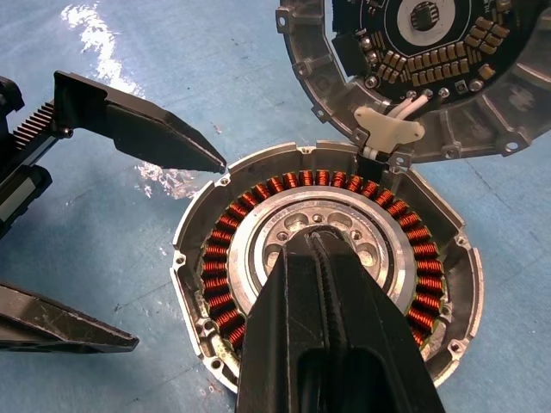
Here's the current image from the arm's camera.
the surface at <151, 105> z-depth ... 139 mm
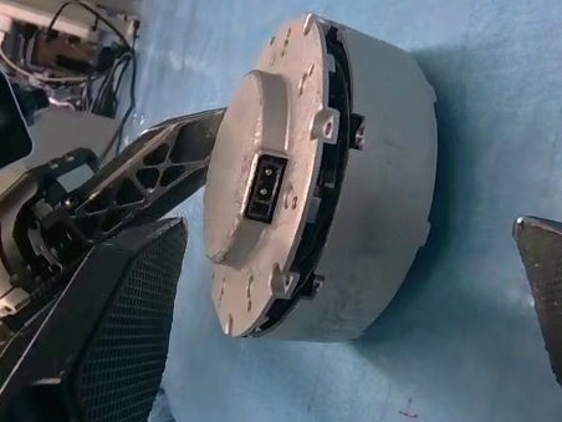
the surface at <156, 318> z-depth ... 88 mm
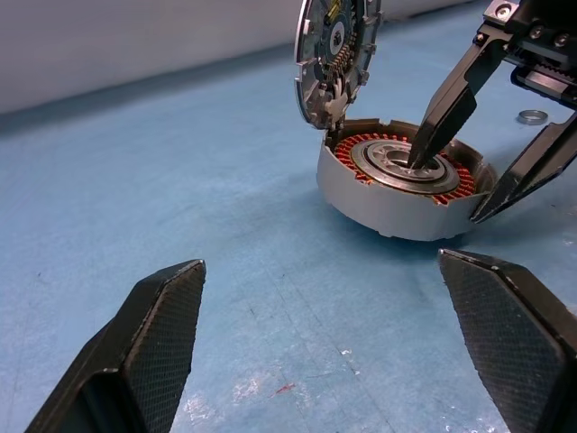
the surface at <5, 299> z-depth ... 222 mm
